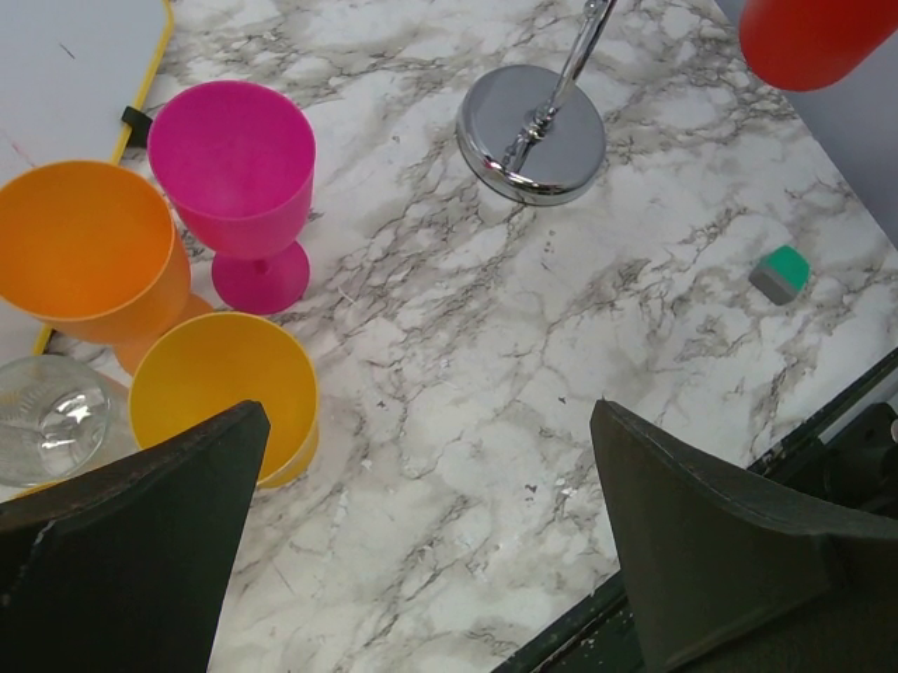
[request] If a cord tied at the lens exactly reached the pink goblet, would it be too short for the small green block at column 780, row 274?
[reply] yes
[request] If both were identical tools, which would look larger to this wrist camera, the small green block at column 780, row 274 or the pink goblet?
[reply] the pink goblet
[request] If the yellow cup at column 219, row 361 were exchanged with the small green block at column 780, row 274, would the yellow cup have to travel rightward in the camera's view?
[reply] yes
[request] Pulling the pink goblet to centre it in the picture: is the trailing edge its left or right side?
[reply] left
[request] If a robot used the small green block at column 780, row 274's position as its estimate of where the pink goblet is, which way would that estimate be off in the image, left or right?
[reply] right
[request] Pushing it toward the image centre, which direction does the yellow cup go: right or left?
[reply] right
